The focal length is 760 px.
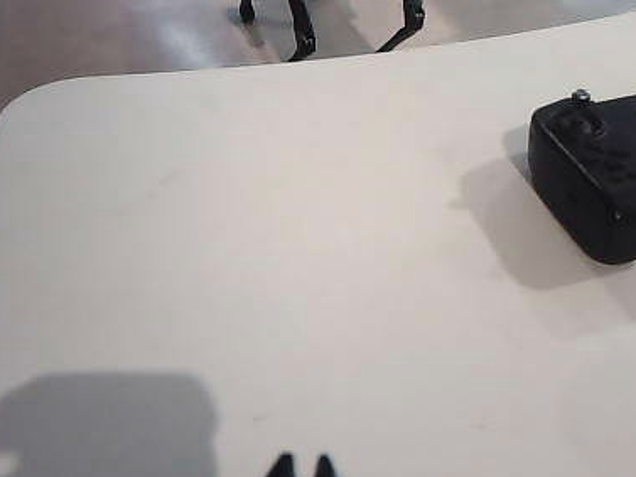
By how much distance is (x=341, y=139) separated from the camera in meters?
0.49

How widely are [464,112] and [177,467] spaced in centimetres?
29.6

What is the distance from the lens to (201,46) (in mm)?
2116

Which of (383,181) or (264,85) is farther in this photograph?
(264,85)

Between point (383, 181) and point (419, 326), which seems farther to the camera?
point (383, 181)

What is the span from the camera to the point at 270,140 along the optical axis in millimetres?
489

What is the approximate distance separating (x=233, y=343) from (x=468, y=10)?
2009 mm

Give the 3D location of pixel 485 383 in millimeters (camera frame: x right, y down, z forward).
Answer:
(73, 64, 338)

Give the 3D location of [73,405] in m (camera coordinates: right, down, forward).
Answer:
(-0.104, 0.071, 0.346)

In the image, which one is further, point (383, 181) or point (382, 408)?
point (383, 181)

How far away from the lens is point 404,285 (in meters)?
0.39

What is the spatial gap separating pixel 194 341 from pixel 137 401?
3.8 cm

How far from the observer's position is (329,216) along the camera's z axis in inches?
16.89

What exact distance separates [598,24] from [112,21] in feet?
6.37

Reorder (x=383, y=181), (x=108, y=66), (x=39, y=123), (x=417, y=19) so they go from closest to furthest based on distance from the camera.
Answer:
(x=383, y=181), (x=39, y=123), (x=417, y=19), (x=108, y=66)

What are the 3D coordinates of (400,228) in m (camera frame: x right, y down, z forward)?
(0.045, -0.005, 0.418)

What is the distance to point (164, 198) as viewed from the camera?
1.481ft

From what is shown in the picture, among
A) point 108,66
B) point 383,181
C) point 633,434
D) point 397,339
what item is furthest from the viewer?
point 108,66

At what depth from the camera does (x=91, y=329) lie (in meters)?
0.38

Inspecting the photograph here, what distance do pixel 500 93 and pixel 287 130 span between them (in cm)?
15.0

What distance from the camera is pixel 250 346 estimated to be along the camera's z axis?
0.36 meters

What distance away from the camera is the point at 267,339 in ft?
1.20

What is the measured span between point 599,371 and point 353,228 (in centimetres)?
14.9
